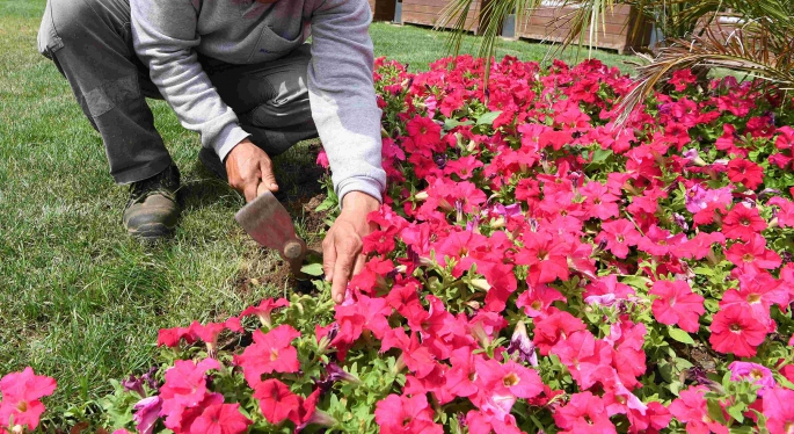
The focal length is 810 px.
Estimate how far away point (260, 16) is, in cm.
166.9
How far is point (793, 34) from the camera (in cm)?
207.2
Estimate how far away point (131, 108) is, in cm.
170.3
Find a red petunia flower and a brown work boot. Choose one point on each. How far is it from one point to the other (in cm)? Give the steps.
Red petunia flower: pixel (269, 354), depth ≈ 113.7 cm
Brown work boot: pixel (153, 205), depth ≈ 165.4 cm
Difference across the image ≈ 38.2 cm
Depth difference = 165.4 − 113.7 = 51.7 cm
Total distance = √(difference across the image² + depth difference²) = √(38.2² + 51.7²) = 64.3 cm
